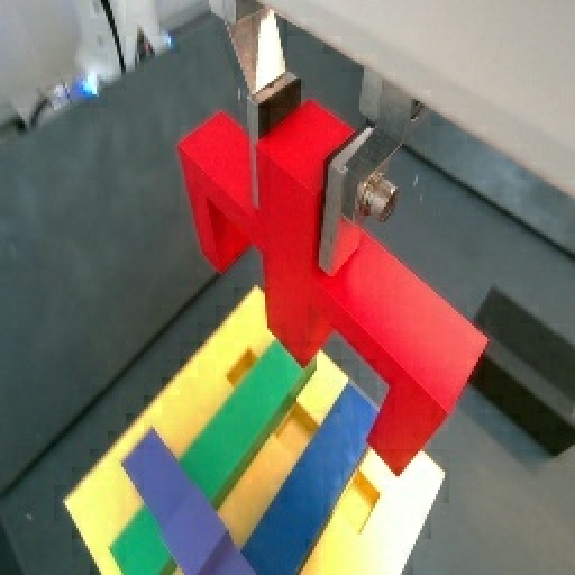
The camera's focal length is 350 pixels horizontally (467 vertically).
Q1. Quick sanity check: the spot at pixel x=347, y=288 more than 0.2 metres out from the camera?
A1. nope

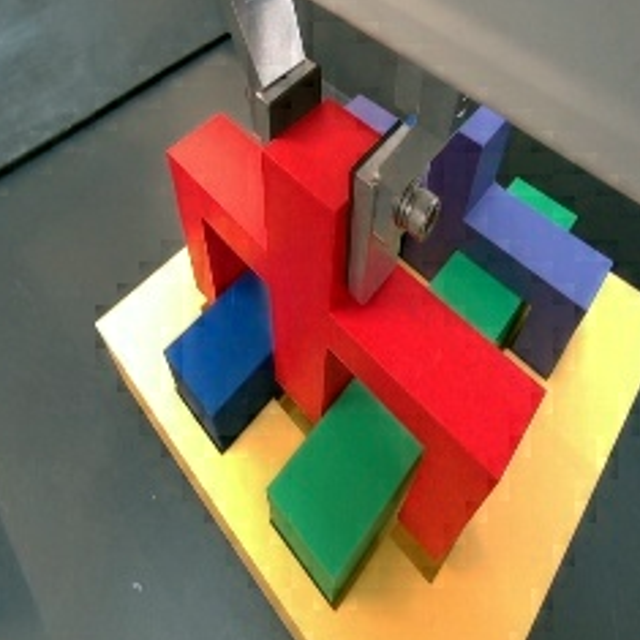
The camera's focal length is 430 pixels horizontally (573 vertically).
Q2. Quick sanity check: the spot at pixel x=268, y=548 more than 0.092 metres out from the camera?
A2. yep

